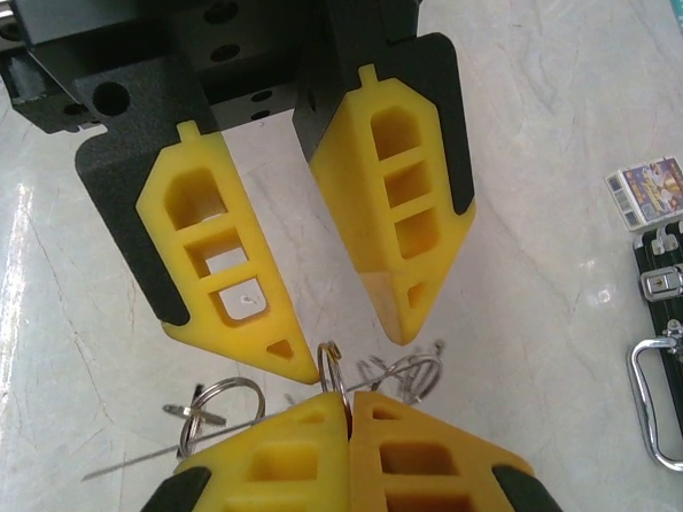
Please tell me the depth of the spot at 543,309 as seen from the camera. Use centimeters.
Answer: 37.6
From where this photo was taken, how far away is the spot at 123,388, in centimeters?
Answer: 26.7
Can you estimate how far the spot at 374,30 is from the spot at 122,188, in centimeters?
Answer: 5.9
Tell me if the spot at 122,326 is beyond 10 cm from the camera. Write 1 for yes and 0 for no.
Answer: 1
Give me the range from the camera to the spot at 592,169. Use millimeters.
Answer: 442
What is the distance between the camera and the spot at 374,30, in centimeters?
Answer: 9.1
